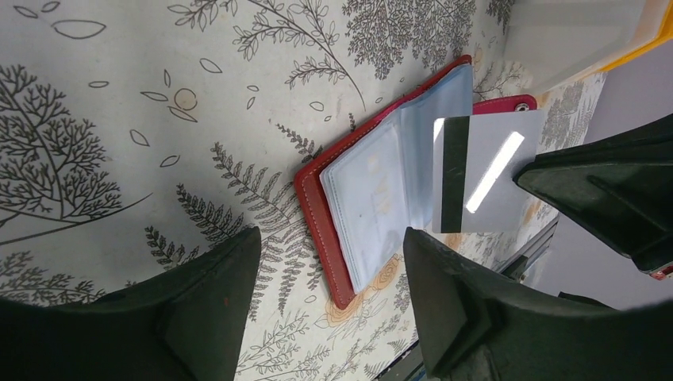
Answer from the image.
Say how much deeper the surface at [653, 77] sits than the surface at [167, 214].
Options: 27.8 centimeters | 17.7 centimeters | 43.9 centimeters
43.9 centimeters
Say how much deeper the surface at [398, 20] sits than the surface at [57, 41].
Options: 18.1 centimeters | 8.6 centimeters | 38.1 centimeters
8.6 centimeters
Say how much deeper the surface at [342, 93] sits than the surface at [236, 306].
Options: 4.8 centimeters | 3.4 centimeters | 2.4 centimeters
4.8 centimeters
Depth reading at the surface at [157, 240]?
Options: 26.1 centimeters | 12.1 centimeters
12.1 centimeters
